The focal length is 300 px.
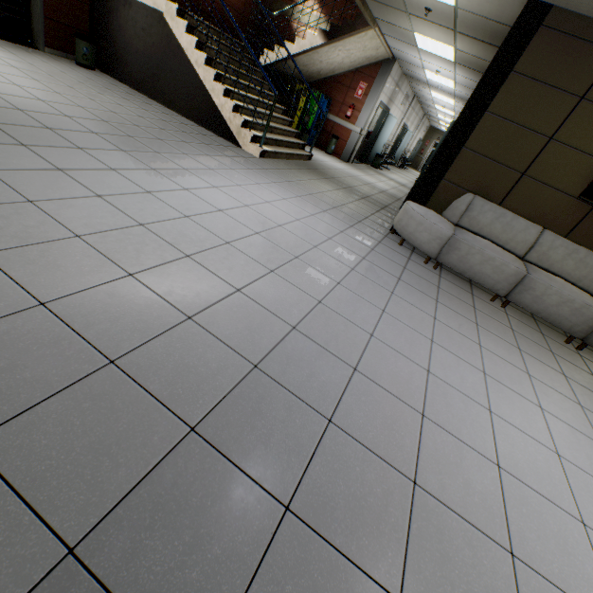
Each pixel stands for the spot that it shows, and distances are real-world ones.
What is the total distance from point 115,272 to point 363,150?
43.8 ft

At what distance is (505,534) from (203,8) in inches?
488

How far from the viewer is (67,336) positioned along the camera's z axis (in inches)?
56.0

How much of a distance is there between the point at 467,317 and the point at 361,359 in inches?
82.4

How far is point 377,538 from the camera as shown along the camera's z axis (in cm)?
125

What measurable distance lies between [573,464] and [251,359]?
236 cm

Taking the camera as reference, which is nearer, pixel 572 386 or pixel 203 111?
pixel 572 386

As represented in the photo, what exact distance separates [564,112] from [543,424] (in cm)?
412

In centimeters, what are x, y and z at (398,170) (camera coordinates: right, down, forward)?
(595, -735, 1770)

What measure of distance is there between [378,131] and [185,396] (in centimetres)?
1365

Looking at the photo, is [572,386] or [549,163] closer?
[572,386]

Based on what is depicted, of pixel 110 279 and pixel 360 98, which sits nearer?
pixel 110 279

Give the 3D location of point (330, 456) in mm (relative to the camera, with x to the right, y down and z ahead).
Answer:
(161, 765, 1462)

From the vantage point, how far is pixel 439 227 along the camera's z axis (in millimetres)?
4356

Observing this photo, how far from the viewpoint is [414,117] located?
17.2 metres

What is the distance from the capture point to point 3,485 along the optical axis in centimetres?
95

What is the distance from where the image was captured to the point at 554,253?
14.4 ft

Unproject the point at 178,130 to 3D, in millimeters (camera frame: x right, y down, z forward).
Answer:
(-2111, -2975, 5380)

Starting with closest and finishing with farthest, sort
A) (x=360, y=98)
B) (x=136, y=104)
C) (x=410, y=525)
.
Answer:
(x=410, y=525)
(x=136, y=104)
(x=360, y=98)

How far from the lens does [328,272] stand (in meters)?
3.08

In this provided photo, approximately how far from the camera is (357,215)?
544 centimetres

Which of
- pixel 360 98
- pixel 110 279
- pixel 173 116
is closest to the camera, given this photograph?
pixel 110 279

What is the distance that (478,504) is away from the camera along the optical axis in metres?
1.57
